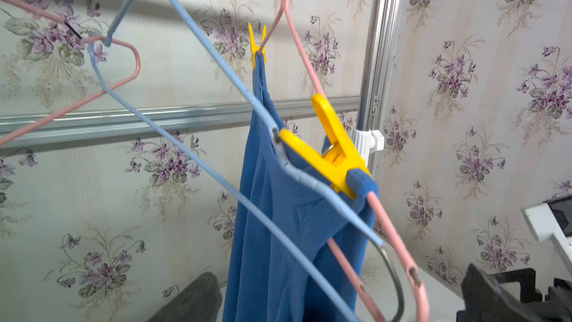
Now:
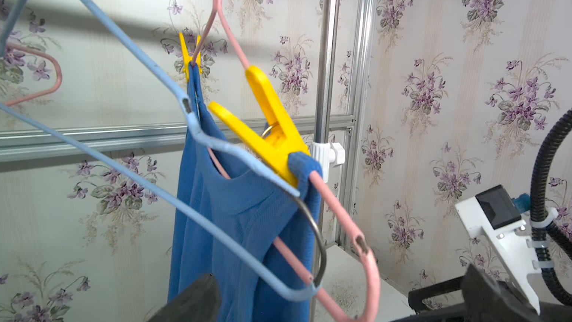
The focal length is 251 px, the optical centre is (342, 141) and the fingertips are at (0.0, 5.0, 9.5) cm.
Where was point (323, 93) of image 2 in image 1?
[368, 84]
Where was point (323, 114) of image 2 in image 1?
[366, 104]
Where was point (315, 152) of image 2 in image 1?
[357, 140]
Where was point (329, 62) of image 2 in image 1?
[376, 54]
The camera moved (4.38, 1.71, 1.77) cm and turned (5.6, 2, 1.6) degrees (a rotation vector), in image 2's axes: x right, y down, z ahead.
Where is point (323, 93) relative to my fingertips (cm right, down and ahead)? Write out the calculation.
Same point in image 1: (368, 84)
Lens distortion: small
Corrected for the turn = (368, 84) rotated by (-5.6, -2, -1.6) degrees = (358, 109)
Shift in x = 358 - 323 = 35 px
Pixels from centre = 358 - 342 = 16 px
Depth = (focal length * move right - pixels from centre * move ahead) / shift = (251 * 4.38 - 16 * 1.77) / 35 = (1099.38 - 28.32) / 35 = 1071.06 / 35 = 30.6 cm
Right of the camera: about -2.4 cm
Down from the camera: about -5.5 cm
Offset = (right, down, depth) - fingertips = (-2.4, -5.5, 30.6) - (0.0, 5.0, 9.5) = (-2.4, -10.5, 21.1) cm
Would the fingertips close on that exact spot? no
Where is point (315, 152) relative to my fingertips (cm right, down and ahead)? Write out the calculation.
Same point in image 1: (357, 140)
Lens distortion: small
Corrected for the turn = (357, 140) rotated by (-5.6, -2, -1.6) degrees = (349, 164)
Shift in x = 349 - 315 = 34 px
Pixels from centre = 349 - 342 = 7 px
Depth = (focal length * move right - pixels from centre * move ahead) / shift = (251 * 4.38 - 7 * 1.77) / 34 = (1099.38 - 12.39) / 34 = 1086.99 / 34 = 32.0 cm
Right of the camera = (x - centre x) * depth / focal length = (315 - 342) * 32.0 / 251 = -3.4 cm
Down from the camera = (y - centre y) * depth / focal length = (152 - 141) * 32.0 / 251 = 1.4 cm
Offset = (right, down, depth) - fingertips = (-3.4, 1.4, 32.0) - (0.0, 5.0, 9.5) = (-3.4, -3.6, 22.5) cm
Would the fingertips close on that exact spot? no
